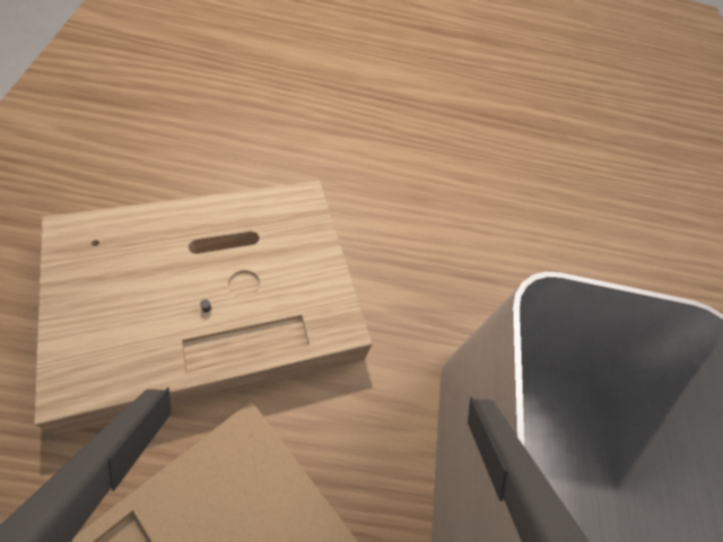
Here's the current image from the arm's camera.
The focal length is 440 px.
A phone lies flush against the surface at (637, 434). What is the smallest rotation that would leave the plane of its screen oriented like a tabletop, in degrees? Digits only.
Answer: 90
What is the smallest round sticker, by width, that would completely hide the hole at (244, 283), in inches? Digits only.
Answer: 0.8
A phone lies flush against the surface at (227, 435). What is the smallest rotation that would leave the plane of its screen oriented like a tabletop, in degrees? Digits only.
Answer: 0
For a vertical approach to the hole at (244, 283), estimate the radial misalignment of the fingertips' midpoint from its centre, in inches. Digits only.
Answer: 4.2
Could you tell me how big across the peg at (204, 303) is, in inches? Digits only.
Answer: 0.2
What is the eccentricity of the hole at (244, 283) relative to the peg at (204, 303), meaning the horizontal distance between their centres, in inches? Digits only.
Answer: 1.0
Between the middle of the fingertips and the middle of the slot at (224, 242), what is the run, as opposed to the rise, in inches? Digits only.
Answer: 5.5
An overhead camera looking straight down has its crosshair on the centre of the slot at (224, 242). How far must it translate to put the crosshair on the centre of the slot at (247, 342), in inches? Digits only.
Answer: 2.8
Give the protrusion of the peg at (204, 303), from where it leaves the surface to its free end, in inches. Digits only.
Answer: 0.3
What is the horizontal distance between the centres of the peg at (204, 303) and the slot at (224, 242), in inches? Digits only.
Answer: 1.9
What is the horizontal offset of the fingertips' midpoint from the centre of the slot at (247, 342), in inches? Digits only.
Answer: 2.7
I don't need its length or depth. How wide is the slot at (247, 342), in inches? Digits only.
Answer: 0.8
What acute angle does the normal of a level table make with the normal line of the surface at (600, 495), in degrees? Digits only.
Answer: 0
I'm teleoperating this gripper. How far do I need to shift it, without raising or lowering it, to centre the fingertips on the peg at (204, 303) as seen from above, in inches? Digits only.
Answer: 4.0
